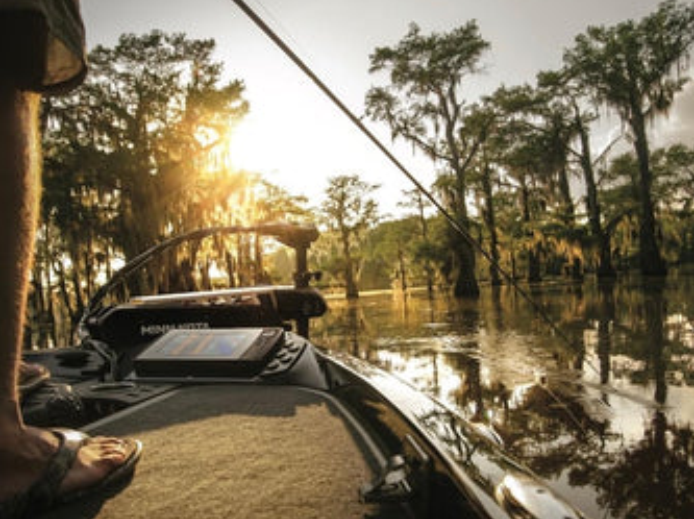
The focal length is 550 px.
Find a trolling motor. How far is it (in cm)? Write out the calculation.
Pixel: (203, 305)
Opposite edges: (78, 330), (317, 272)
Apparent size = √((317 - 78)² + (330 - 272)²) = 246 px
Actual size ≈ 66.0 cm
Distance from the camera = focal length · actual size / apparent size = 550 · 66.0 / 246 = 147.6 cm
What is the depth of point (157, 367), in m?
1.108
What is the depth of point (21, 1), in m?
0.544
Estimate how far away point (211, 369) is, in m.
1.094
